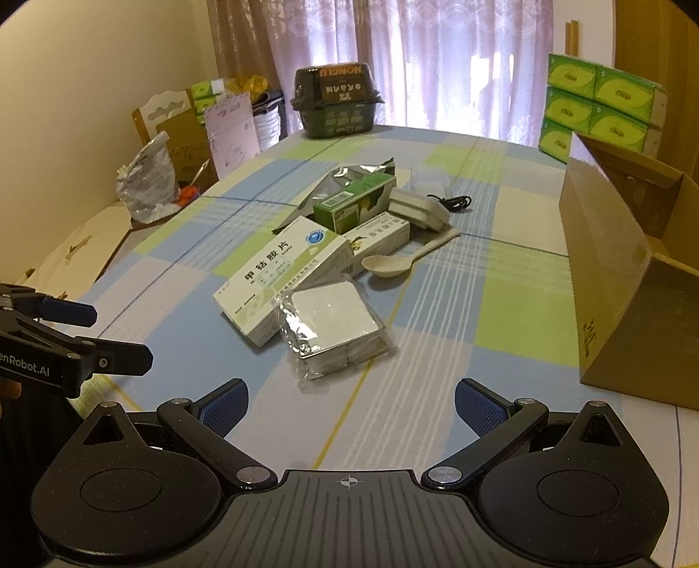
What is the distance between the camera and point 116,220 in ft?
3.873

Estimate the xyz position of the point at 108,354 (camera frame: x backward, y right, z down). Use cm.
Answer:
(-14.0, -12.9, 2.8)

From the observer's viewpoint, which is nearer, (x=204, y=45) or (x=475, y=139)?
(x=475, y=139)

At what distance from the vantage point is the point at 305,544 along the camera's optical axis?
0.131ft

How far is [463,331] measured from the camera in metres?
0.271

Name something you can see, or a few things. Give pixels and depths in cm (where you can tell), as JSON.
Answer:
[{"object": "white block", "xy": [332, 332], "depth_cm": 24.1}, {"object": "dark green food tub", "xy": [334, 101], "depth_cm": 61.5}, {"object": "open cardboard box", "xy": [621, 280], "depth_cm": 17.2}, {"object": "chair", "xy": [166, 114]}, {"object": "green carton", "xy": [354, 203], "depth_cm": 35.0}, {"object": "beige spoon", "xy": [393, 262], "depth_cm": 33.5}]

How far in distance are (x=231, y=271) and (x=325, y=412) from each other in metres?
0.212

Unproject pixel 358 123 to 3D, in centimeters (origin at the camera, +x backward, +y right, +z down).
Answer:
(-68.1, 2.3, -41.7)

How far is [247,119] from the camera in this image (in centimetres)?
130.3

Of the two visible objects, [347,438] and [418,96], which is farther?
[418,96]

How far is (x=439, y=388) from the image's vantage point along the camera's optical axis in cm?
23.2

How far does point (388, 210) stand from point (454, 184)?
0.163 m

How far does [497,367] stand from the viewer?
0.240m

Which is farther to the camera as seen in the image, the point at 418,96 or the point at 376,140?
the point at 418,96

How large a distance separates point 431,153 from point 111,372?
0.631 meters

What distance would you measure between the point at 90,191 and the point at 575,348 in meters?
1.940

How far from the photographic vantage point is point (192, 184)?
1.135 metres

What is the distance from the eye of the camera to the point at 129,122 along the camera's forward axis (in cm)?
129.0
